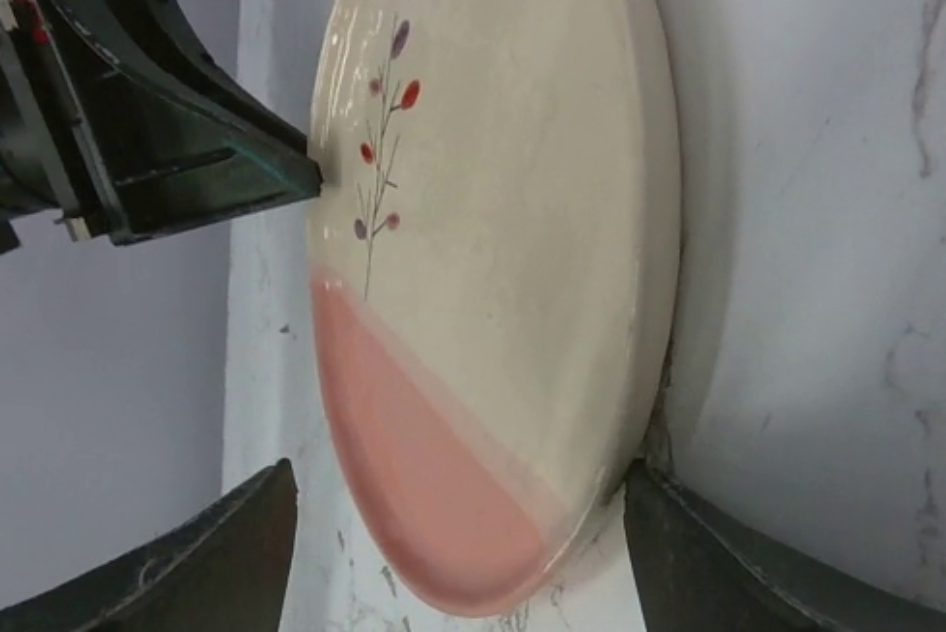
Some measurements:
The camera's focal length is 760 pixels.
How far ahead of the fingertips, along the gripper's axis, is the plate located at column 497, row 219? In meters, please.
0.071 m
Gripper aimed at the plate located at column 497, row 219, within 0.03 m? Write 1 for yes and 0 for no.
1
